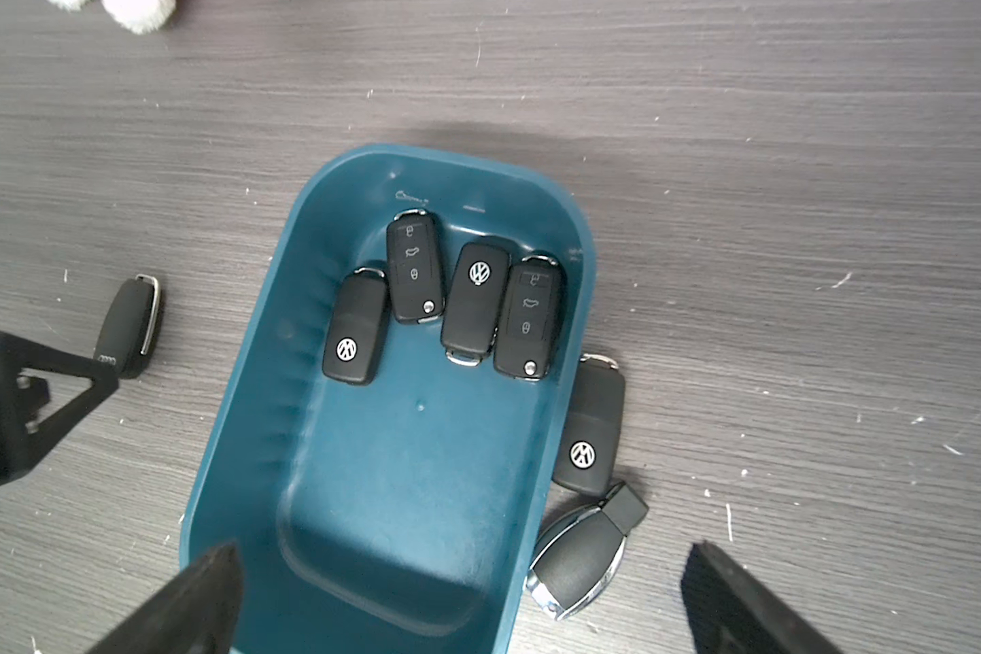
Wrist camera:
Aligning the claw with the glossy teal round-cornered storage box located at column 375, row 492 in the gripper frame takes 6.3 cm left and 13.0 cm down.
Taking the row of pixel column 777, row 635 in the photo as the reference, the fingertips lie above it.
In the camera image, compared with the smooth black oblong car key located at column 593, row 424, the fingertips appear lower.
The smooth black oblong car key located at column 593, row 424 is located 16.2 cm from the end effector's fingertips.
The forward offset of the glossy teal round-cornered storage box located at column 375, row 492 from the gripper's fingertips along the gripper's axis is 13.6 cm.
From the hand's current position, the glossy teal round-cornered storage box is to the left.
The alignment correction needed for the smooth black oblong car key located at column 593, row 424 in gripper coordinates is 6.0 cm right and 7.5 cm down.
